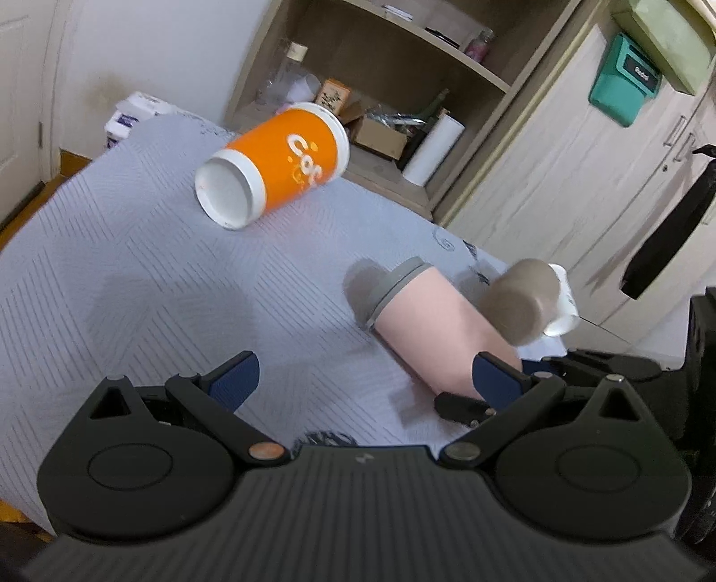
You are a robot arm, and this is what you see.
In camera coordinates, the surface at 524,79 has a depth of 522 mm.
Measured from the camera, the farther of the surface at 492,305 and the surface at 372,109 is the surface at 372,109.
From the viewpoint of this photo, the surface at 301,12 is 590 mm away.
In camera coordinates, the surface at 188,46 has a depth of 726 mm.
The distance from the surface at 458,96 to the surface at 188,46 is 803 mm.
